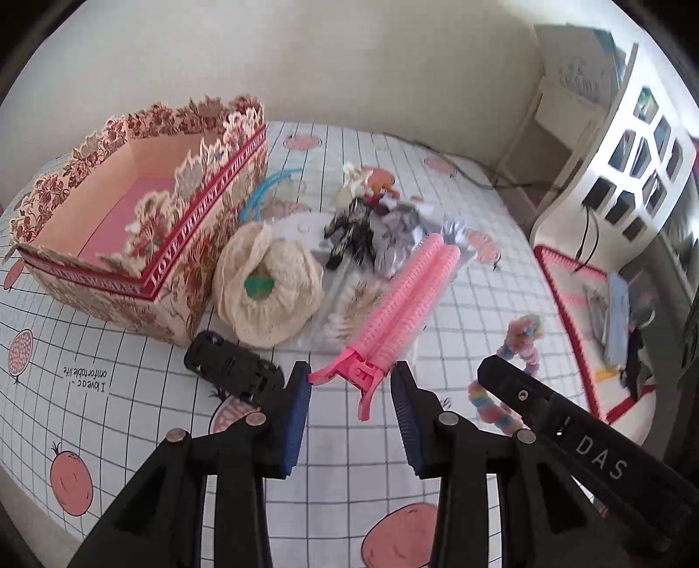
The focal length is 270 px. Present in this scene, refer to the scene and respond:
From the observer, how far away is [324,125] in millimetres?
600

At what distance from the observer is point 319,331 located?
1.075 ft

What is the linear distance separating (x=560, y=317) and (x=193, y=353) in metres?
0.647

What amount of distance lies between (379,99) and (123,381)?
0.771 meters

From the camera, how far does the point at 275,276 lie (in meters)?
0.302

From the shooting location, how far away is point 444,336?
0.356 m

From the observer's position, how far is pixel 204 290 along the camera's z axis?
0.297 meters

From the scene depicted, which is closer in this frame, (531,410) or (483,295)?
(531,410)

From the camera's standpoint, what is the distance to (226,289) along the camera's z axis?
279 mm

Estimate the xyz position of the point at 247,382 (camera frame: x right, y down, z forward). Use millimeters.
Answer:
(-98, 81, 249)

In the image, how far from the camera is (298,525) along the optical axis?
0.202m

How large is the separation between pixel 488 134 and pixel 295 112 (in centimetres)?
54.4

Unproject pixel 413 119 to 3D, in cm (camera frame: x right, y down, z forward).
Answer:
(18.2, -48.6, 57.5)

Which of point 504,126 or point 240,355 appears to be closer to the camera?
point 240,355

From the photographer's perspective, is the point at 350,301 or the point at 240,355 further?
the point at 350,301

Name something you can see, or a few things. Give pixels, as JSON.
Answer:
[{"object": "tablecloth", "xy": [131, 437]}]

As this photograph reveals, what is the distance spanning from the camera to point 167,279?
0.686 ft

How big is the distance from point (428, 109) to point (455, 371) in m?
0.640
